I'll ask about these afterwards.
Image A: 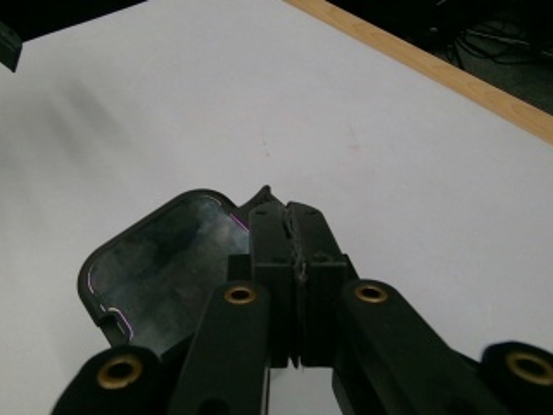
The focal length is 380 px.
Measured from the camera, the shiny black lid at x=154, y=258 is 14.8 centimetres away.
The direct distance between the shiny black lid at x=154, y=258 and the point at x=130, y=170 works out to 17.6 centimetres.
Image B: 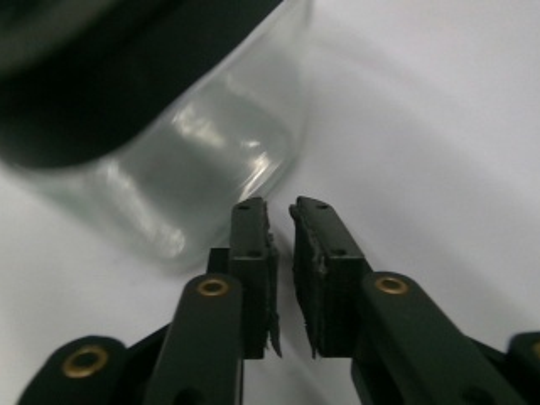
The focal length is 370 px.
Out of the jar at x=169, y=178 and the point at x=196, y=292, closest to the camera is the point at x=196, y=292.
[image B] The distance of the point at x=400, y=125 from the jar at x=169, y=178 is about 8.7 centimetres.
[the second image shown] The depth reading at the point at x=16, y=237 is 12.3 centimetres.
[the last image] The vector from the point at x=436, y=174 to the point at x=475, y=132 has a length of 2.4 centimetres.
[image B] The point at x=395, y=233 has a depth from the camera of 12.2 centimetres.
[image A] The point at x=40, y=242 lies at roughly 25.8 centimetres from the camera.
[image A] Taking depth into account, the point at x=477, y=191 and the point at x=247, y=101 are 20.9 centimetres apart.
